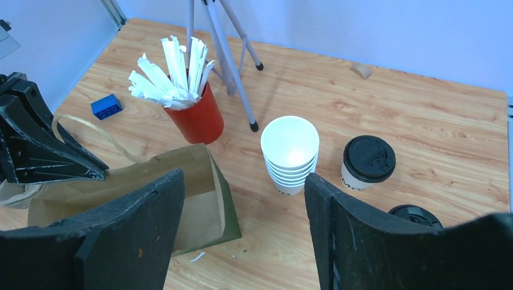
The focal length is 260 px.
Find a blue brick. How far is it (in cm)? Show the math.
Location: (107, 106)
Edges: (101, 98), (110, 116)
Size in the image = sqrt((110 - 101)**2 + (116 - 98)**2) = 20 px
Actual size ~ 5.1 cm
Depth = focal length * actual size / size in the image = 260 * 5.1 / 20 = 66.3 cm
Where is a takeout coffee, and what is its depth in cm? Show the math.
Location: (365, 162)
Edges: (342, 162), (395, 162)
Size in the image = 395 - 342 = 53 px
Actual size ~ 8.8 cm
Depth = focal length * actual size / size in the image = 260 * 8.8 / 53 = 43.2 cm
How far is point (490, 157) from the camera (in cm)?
55.2
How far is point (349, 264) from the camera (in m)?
0.077
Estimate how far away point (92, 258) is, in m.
0.066
